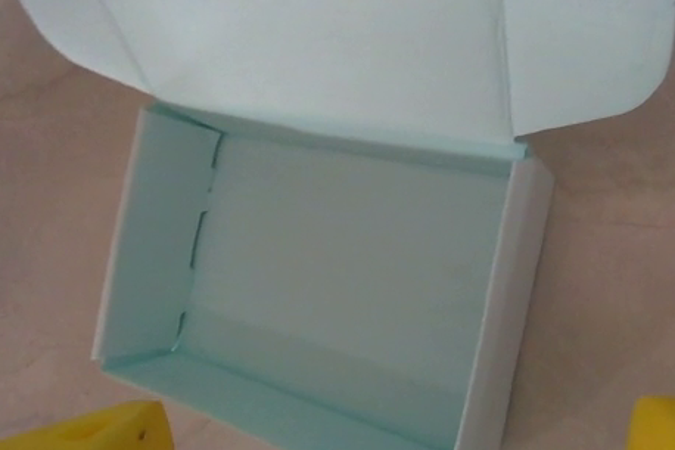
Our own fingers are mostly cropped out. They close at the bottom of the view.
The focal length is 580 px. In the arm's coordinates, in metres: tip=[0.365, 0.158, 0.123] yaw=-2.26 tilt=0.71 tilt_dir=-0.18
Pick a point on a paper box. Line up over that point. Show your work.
Paper box: pixel (347, 31)
Going straight down, the gripper lands at: (508, 370)
Gap right in the image ≈ -0.033 m
Gap up in the image ≈ 0.095 m
Image right, in the arm's axes = (cos(yaw), sin(yaw)) = (cos(-2.26), sin(-2.26)) = (-0.636, -0.772)
Image up, in the arm's axes = (-sin(yaw), cos(yaw)) = (0.772, -0.636)
Move = gap right × image right + gap up × image up = -0.033 × (-0.636, -0.772) + 0.095 × (0.772, -0.636) = (0.094, -0.035) m
Goal = tip + move = (0.365, 0.158) + (0.094, -0.035) = (0.459, 0.123) m
Length of the move = √(0.094² + (-0.035)²) = 0.100 m
Lined up before moving (within 0.02 m)? 0.100 ≥ 0.02, so no
